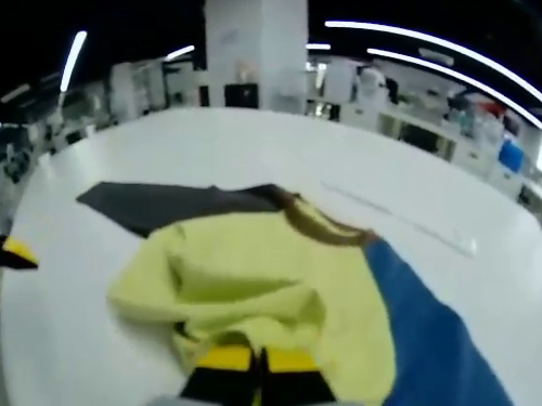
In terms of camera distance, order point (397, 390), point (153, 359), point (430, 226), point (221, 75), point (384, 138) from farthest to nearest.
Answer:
point (221, 75) > point (384, 138) > point (430, 226) > point (153, 359) > point (397, 390)

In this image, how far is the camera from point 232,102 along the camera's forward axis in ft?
8.221

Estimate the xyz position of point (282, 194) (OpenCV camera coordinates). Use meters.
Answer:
(0.016, -0.012, 0.320)

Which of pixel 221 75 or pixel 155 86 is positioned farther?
pixel 155 86

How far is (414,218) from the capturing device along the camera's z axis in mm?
325

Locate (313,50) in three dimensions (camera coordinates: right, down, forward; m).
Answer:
(1.171, -4.051, 4.916)

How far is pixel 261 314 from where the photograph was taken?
0.114 metres

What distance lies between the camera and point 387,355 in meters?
0.137

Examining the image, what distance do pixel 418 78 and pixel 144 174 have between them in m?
6.572

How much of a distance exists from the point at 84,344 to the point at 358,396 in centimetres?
24.2

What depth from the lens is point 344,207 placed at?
339mm

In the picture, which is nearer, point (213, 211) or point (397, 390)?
point (397, 390)

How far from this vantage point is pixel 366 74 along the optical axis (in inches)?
133.32

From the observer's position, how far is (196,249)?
232mm

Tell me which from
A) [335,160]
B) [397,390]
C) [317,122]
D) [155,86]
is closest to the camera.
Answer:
[397,390]

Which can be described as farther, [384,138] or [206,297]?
[384,138]

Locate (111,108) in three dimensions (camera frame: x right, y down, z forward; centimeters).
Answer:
(-383.4, -254.4, 428.2)

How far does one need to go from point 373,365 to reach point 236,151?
52.1 cm

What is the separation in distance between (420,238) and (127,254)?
0.401m

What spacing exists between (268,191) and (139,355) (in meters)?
0.267

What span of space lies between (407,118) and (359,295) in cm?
235.6

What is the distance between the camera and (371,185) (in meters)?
0.411

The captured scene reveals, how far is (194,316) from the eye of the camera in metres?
0.126
